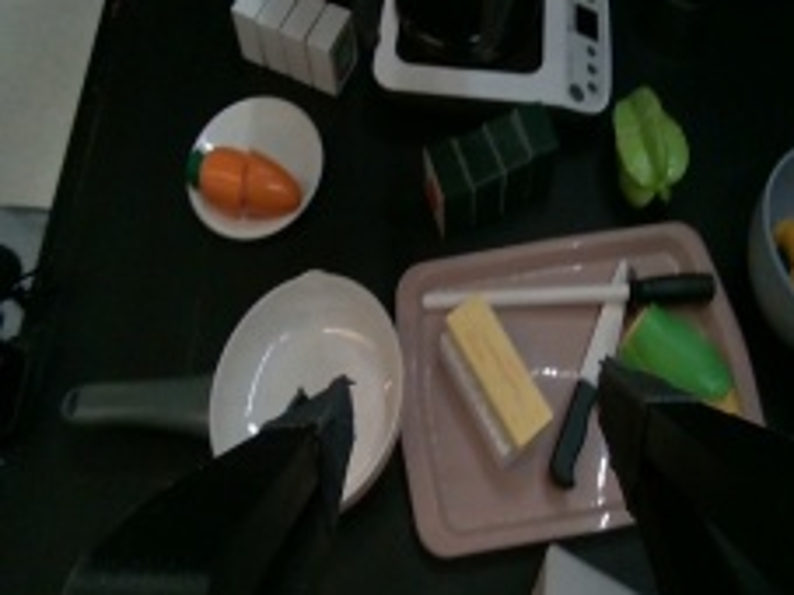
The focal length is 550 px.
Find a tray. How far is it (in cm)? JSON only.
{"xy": [463, 498], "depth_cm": 33.2}
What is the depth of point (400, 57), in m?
0.43
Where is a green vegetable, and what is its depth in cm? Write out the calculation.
Location: (652, 148)
Edges: (616, 149), (682, 142)
Size in the image = sqrt((682 - 616)**2 + (149 - 142)**2) = 66 px
True size ~ 4.8 cm
Distance = focal length * true size / size in the image = 550 * 4.8 / 66 = 40.0 cm
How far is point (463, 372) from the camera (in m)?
0.34
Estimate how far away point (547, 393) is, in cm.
35.8
